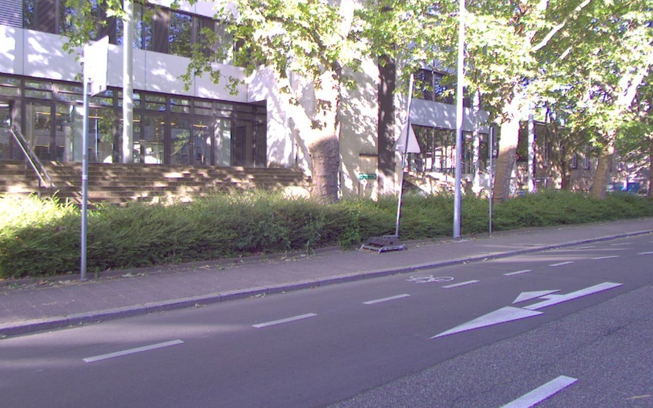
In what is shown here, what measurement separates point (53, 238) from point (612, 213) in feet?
75.4

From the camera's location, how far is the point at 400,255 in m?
11.8

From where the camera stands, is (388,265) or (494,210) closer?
(388,265)

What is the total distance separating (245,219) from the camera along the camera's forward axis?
409 inches

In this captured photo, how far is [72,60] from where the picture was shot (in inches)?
780

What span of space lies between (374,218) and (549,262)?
3802mm

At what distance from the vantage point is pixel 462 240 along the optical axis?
1499 centimetres

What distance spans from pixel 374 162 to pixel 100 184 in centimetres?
1374

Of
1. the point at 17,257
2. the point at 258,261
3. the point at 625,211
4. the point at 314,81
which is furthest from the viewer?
the point at 625,211

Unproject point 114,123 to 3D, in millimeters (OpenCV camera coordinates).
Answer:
(-8923, -3255, 21362)

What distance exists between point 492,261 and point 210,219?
6.13m

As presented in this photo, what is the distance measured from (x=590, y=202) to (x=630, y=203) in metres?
3.15

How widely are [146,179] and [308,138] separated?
6851mm

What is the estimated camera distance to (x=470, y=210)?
55.5 ft

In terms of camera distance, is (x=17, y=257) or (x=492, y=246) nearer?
(x=17, y=257)

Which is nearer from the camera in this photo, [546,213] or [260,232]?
[260,232]

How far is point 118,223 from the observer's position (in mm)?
9614

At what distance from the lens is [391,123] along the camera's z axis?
1039 inches

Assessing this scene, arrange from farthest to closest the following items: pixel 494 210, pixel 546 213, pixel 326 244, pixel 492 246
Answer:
1. pixel 546 213
2. pixel 494 210
3. pixel 492 246
4. pixel 326 244

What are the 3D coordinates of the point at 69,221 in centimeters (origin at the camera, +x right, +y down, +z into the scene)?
(-426, 28, 842)

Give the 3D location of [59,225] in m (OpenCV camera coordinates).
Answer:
(-4.39, 0.34, 8.31)

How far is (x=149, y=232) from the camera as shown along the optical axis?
29.7 ft

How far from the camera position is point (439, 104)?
37861 mm
